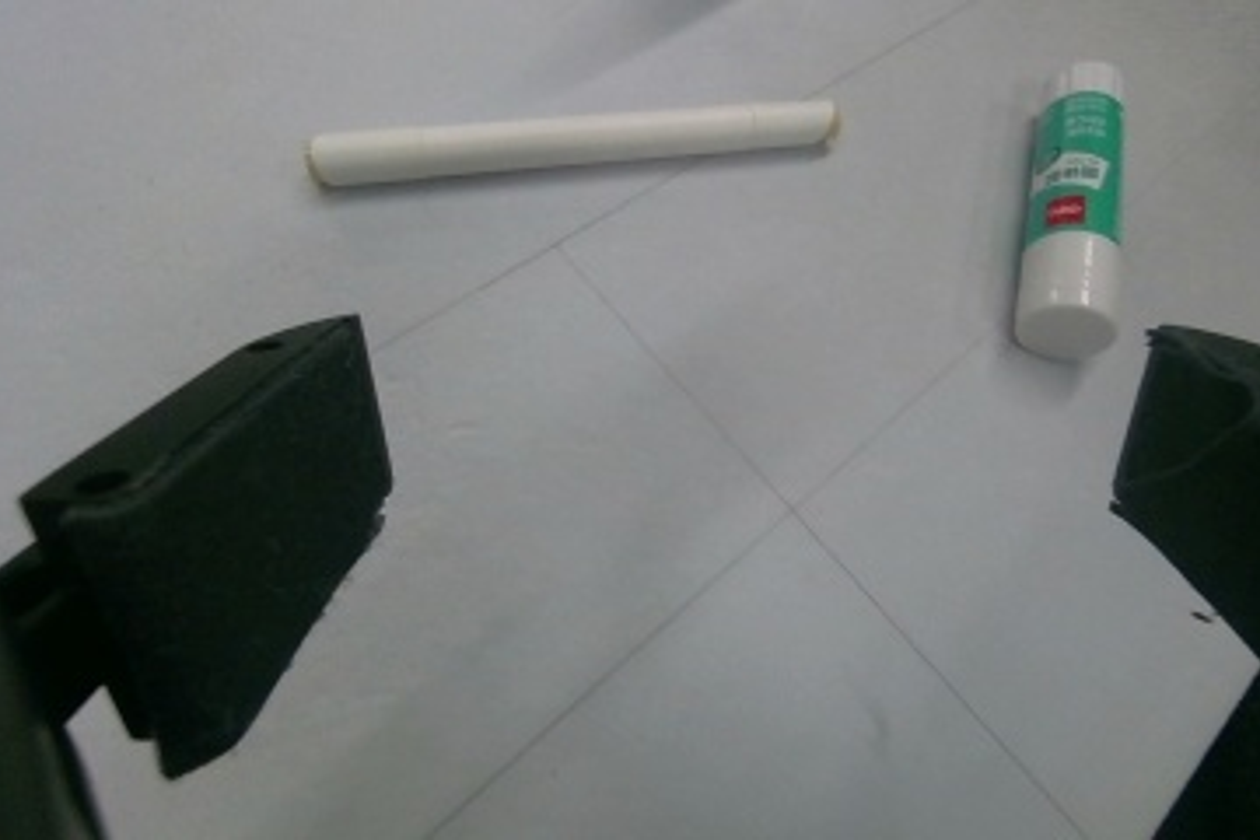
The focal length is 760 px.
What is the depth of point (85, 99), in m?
0.190
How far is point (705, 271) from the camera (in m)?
0.206
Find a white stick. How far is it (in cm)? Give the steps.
Location: (386, 155)
Opposite edges: (309, 162), (839, 119)
Size in the image = √((839 - 309)² + (162 - 119)²) = 532 px
Real size ≈ 14.6 cm
Depth = focal length · real size / size in the image = 760 · 14.6 / 532 = 20.9 cm
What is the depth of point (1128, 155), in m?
0.256
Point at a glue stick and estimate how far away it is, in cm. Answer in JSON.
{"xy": [1072, 218], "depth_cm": 20.7}
